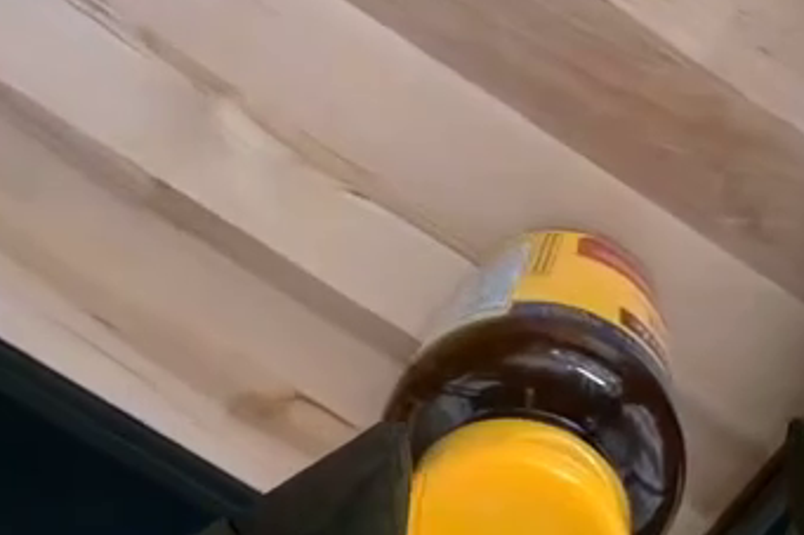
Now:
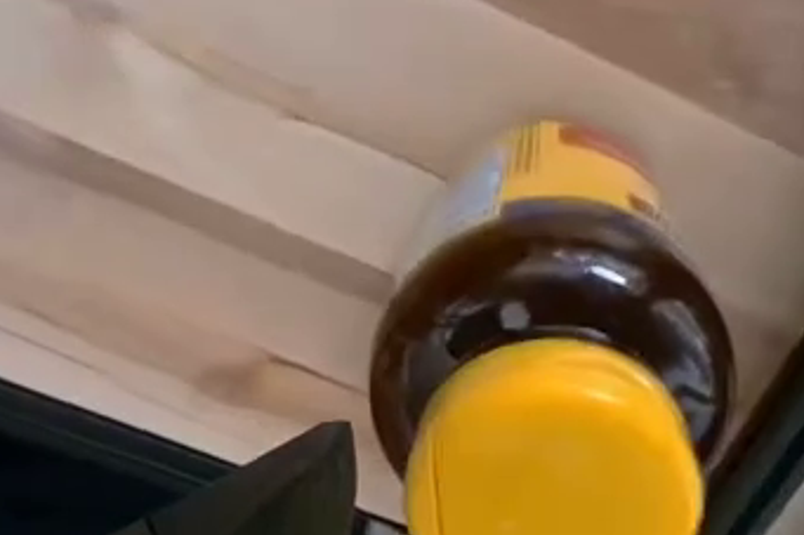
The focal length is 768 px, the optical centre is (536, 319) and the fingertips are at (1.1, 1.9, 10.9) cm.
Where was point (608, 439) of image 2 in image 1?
[564, 510]
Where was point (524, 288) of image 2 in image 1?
[520, 374]
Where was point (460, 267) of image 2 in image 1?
[471, 348]
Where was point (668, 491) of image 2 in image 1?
out of view
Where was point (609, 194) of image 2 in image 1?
[604, 308]
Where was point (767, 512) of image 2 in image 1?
out of view
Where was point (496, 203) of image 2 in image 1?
[508, 301]
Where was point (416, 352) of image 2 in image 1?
[421, 411]
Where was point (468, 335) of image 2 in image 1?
[467, 406]
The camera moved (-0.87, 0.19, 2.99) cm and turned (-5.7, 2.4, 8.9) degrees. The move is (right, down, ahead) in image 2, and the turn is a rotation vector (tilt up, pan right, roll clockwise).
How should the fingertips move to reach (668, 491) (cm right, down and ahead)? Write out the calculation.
Same point in image 1: out of view, so can't triangulate
Estimated depth ~ 11.6 cm
Right of the camera = (x - centre x) * depth / focal length = (668 - 536) * 11.6 / 768 = 2.0 cm
Down from the camera = (y - centre y) * depth / focal length = (491 - 319) * 11.6 / 768 = 2.6 cm
Offset = (right, down, depth) - fingertips = (2.0, 2.6, 11.6) - (1.1, 1.9, 10.9) = (0.9, 0.7, 0.7) cm
Between the fingers? yes
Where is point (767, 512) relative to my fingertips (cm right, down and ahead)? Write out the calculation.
Same point in image 1: out of view, so can't triangulate
Estimated depth ~ 25.1 cm
Right of the camera = (x - centre x) * depth / focal length = (767 - 536) * 25.1 / 768 = 7.5 cm
Down from the camera = (y - centre y) * depth / focal length = (512 - 319) * 25.1 / 768 = 6.3 cm
Offset = (right, down, depth) - fingertips = (7.5, 6.3, 25.1) - (1.1, 1.9, 10.9) = (6.4, 4.4, 14.2) cm
Between the fingers? no
